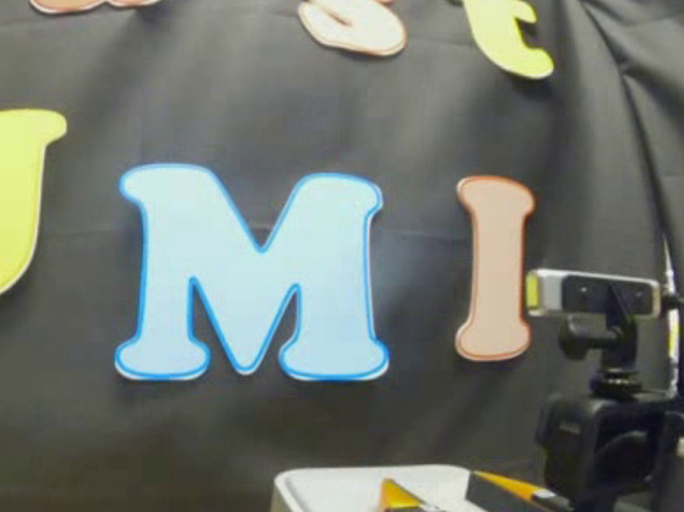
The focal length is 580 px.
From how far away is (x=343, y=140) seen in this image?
0.910 meters

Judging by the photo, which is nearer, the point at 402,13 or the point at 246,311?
the point at 246,311

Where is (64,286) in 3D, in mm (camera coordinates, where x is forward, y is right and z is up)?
(700, -374, -43)

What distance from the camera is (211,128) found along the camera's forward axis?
2.745 ft

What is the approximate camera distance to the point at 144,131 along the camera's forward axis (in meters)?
0.799

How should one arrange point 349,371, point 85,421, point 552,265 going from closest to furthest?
point 85,421 → point 349,371 → point 552,265

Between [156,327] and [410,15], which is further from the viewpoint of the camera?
[410,15]

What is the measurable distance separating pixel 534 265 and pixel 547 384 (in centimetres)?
23.0

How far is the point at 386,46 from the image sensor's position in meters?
1.000

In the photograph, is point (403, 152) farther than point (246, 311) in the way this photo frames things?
Yes

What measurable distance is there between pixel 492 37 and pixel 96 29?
0.783 metres

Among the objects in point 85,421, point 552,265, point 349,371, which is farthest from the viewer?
point 552,265

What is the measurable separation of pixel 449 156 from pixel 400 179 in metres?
0.122

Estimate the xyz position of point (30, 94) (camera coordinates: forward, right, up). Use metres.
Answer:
(0.757, -0.451, 0.307)

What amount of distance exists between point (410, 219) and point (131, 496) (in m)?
0.638

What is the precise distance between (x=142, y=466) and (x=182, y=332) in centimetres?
22.0

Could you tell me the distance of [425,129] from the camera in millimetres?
972

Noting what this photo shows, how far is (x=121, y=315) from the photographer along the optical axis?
0.718m

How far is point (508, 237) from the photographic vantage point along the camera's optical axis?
985mm

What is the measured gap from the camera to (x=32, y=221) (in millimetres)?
705

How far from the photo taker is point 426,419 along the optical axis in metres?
0.860

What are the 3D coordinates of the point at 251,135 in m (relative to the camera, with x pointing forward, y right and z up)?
(0.857, -0.127, 0.212)

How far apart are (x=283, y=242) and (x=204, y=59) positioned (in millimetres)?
368
